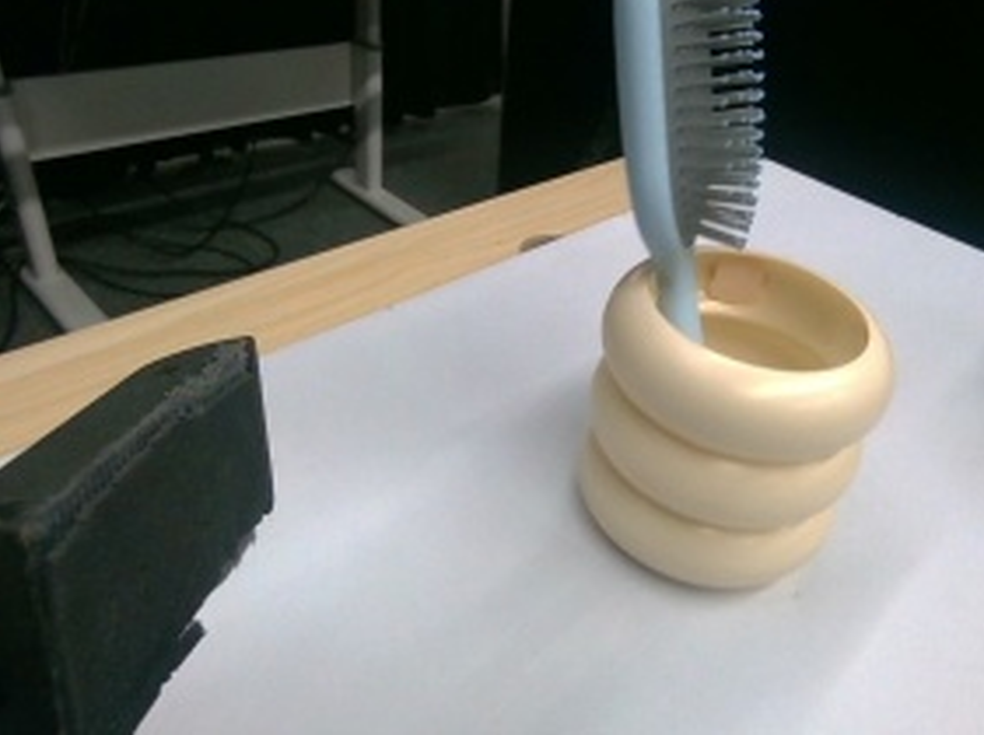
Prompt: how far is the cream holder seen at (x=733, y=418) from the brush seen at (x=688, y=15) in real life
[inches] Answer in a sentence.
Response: From the brush seen at (x=688, y=15) to the cream holder seen at (x=733, y=418) it is 4.8in.

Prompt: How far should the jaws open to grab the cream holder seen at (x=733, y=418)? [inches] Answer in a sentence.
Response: The cream holder seen at (x=733, y=418) is approximately 3.8in in width.

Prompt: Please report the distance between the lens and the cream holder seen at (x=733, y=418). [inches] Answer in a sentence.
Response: The cream holder seen at (x=733, y=418) sits 9.3in from the camera.

